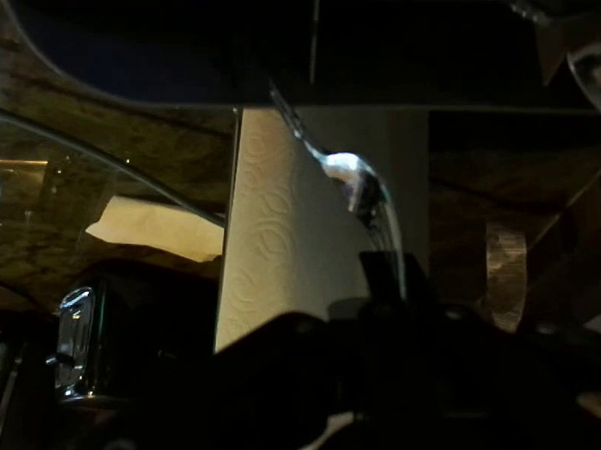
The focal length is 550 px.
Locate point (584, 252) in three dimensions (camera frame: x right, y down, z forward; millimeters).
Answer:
(303, 30, 600)

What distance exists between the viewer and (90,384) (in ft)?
2.39

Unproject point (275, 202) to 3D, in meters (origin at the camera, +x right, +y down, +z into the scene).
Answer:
(-0.016, -0.014, 0.350)

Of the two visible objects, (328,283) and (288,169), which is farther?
(288,169)

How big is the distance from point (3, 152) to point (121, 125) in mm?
139

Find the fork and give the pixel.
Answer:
(351, 175)

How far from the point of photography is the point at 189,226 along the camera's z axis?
2.087ft

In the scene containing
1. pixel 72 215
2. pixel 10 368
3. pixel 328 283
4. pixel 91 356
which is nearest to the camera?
pixel 328 283

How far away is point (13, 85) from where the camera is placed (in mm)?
453

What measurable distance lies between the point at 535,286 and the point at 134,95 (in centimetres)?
61.0

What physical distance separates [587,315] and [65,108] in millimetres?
547

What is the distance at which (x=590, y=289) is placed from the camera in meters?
0.58

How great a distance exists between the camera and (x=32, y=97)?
18.37 inches

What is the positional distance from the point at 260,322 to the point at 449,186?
1.159 feet

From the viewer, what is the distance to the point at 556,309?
64.1 centimetres

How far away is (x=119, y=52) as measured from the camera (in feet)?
0.72

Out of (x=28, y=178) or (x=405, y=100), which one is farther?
(x=28, y=178)

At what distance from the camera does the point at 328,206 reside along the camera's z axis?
34.5 centimetres
